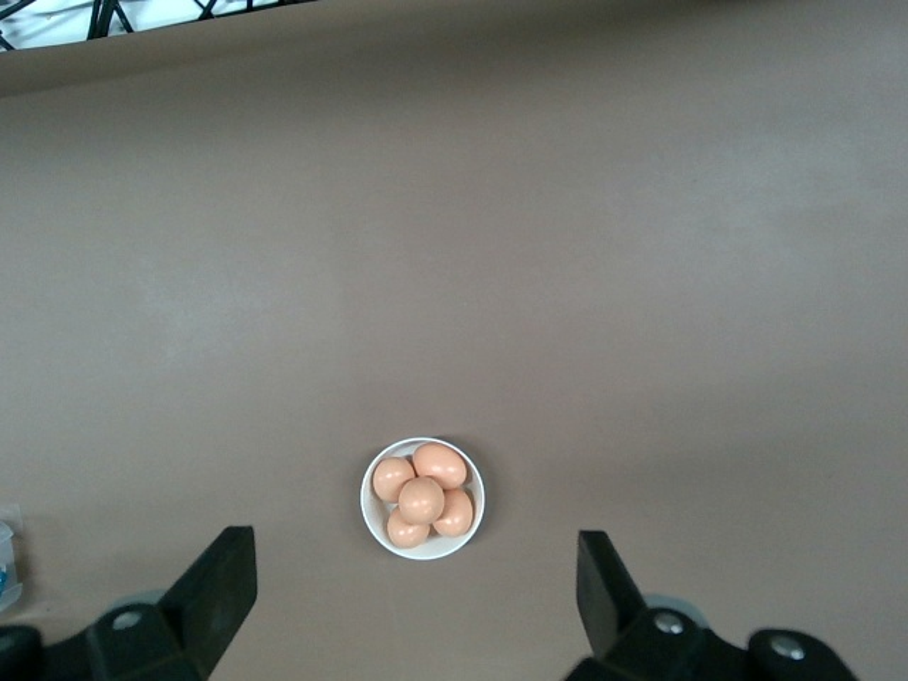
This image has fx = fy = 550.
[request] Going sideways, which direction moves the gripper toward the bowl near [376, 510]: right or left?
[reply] left
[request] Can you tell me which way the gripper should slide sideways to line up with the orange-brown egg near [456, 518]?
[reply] right
